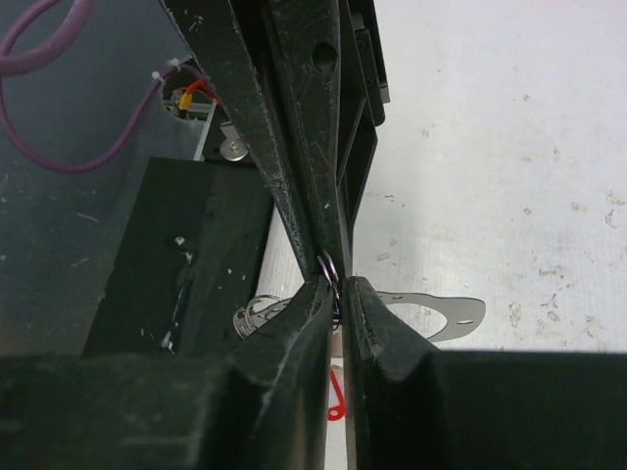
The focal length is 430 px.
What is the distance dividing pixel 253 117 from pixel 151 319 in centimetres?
29.4

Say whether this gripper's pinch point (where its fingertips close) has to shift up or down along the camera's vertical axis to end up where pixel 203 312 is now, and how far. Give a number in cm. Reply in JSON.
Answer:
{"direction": "down", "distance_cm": 5.1}

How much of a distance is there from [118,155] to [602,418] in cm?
49.3

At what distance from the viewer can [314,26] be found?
0.428 feet

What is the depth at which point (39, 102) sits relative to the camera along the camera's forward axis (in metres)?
0.497

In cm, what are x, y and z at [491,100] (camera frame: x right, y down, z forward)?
(19.0, -14.4, 44.1)

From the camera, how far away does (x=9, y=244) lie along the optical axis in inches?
16.90

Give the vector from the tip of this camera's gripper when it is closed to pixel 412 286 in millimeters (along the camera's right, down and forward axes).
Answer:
(80, 28, 223)

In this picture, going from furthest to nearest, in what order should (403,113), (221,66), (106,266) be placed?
1. (403,113)
2. (106,266)
3. (221,66)

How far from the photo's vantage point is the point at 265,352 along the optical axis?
8.4 cm

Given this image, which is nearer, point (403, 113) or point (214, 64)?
point (214, 64)

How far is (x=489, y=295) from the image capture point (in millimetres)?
362

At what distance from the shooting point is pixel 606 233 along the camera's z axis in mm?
372

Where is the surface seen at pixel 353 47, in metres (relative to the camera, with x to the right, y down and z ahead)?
(0.015, -0.070, 0.157)

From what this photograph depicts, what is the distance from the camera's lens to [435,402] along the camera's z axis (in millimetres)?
36

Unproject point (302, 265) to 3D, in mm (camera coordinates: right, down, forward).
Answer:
(-4, 11, 153)

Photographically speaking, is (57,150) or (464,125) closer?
(464,125)

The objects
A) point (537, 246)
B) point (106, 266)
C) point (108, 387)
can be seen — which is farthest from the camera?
point (106, 266)

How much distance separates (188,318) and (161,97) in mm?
253

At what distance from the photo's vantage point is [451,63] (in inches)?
18.32

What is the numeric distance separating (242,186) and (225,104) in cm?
28.7

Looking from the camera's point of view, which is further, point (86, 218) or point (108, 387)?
point (86, 218)

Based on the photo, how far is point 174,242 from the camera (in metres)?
0.410

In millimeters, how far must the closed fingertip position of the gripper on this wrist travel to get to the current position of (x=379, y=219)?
259

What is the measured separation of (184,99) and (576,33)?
44.8cm

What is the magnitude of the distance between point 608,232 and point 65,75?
0.603m

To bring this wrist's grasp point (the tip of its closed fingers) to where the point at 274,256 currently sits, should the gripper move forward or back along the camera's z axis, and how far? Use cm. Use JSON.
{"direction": "forward", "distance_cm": 24.8}
